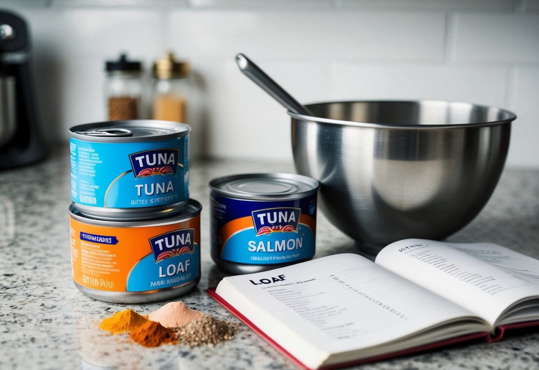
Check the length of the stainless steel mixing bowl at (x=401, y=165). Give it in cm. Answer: 15.5 centimetres
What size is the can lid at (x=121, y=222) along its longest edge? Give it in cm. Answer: 8.7 centimetres
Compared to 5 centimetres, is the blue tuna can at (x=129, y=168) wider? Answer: yes
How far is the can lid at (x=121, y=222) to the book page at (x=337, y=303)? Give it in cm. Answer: 15.2 centimetres
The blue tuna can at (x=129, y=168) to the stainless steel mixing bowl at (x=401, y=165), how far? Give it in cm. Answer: 19.7 centimetres
